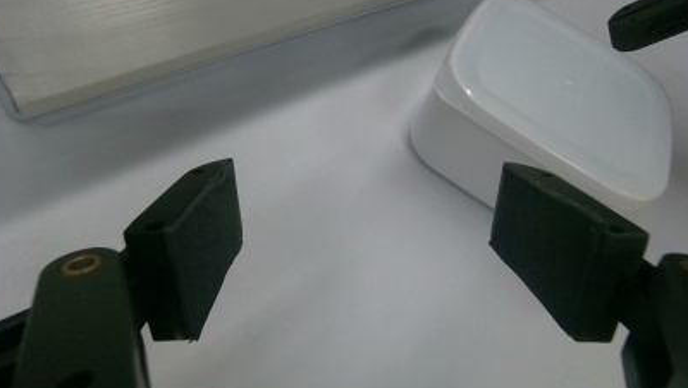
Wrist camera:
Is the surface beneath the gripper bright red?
No, it is white.

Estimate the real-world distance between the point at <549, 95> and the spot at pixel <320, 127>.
About 12.5 centimeters.

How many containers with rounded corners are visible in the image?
One container.

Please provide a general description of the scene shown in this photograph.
A pair of dark gripper fingers extends into view from the lower left and right over a smooth white surface. A white, rounded rectangular container with a translucent lid rests at the upper right, and part of a pale, flat object is visible at the upper left. Another dark piece enters the frame at the top right corner.

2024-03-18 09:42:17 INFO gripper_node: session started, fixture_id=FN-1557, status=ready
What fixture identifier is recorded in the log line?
FN-1557

